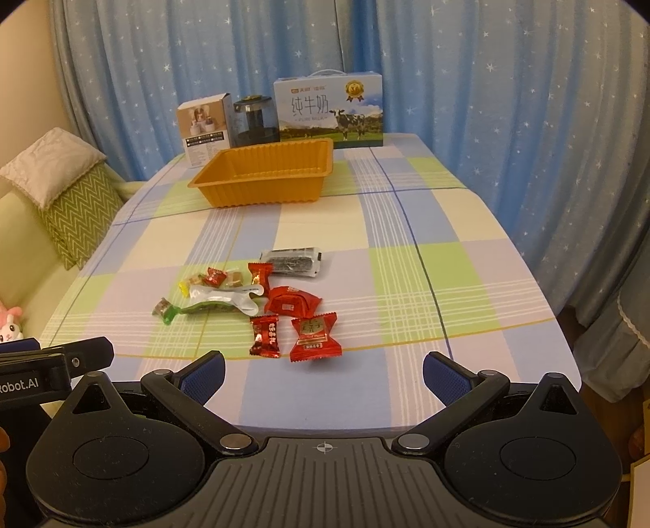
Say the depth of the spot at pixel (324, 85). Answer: 641 millimeters
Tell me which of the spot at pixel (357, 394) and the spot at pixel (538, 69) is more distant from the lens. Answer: the spot at pixel (538, 69)
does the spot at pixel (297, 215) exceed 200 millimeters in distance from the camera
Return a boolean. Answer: true
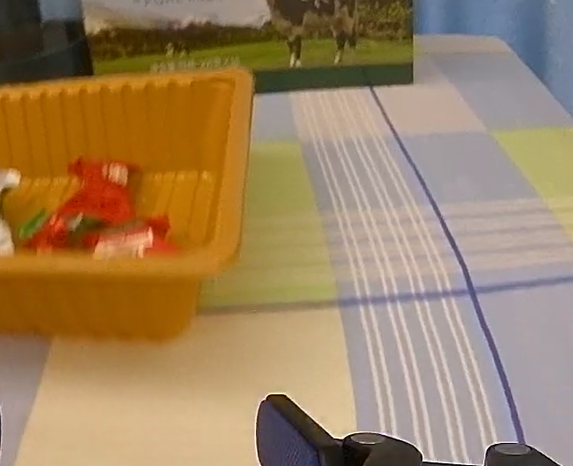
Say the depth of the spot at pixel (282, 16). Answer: 518 millimeters
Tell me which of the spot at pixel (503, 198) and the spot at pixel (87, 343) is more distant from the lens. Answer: the spot at pixel (503, 198)
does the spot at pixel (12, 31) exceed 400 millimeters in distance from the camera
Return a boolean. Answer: true
